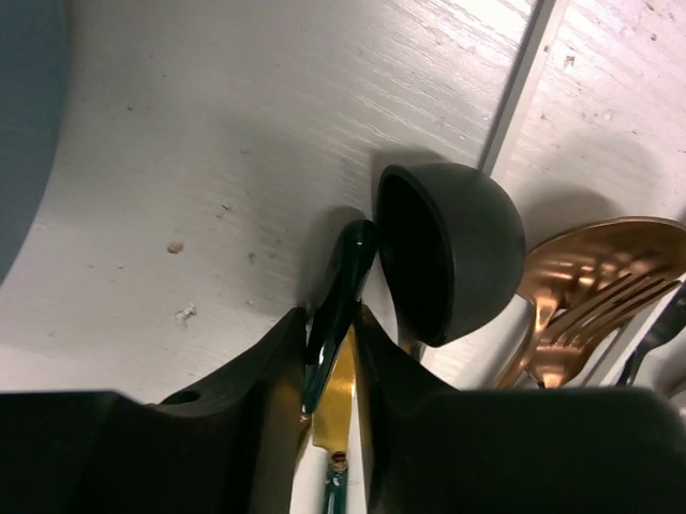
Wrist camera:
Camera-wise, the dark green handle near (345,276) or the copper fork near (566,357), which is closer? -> the dark green handle
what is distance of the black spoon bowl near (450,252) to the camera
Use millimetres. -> about 95 mm
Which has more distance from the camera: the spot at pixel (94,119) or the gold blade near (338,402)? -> the gold blade near (338,402)
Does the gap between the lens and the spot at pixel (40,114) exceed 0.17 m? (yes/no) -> no
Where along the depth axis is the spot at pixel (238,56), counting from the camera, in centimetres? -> about 11 cm
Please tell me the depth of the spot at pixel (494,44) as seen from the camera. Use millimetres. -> about 108 mm
